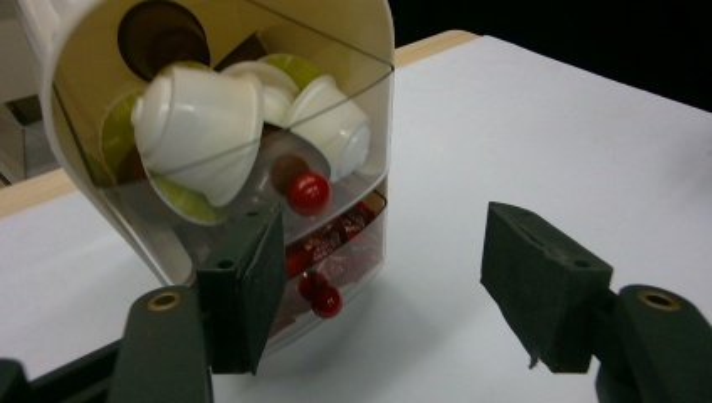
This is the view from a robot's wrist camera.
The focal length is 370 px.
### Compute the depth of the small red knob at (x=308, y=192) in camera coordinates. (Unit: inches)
5.3 inches

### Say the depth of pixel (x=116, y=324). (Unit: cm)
25.3 centimetres

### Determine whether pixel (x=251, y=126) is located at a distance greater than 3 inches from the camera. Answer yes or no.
yes

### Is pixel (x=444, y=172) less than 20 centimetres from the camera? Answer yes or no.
no

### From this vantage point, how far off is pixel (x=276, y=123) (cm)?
15.9 centimetres

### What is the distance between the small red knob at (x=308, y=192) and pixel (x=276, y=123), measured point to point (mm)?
43 millimetres

